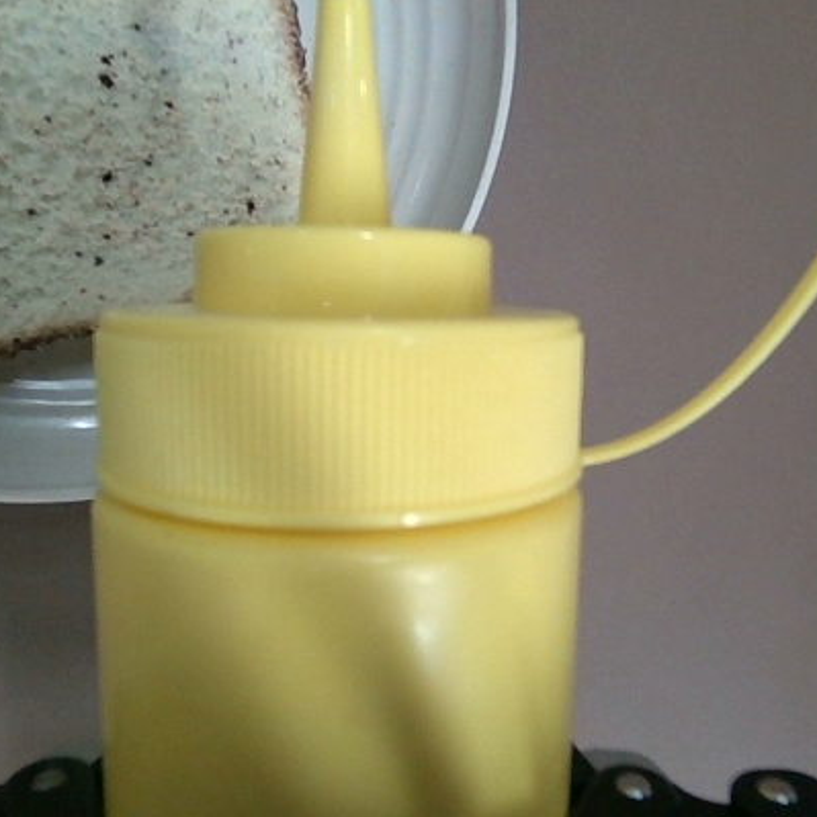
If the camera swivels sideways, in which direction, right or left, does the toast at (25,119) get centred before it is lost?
left
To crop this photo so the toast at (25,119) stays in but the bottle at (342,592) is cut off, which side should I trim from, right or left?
right
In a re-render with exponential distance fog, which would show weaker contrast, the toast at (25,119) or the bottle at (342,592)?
the toast
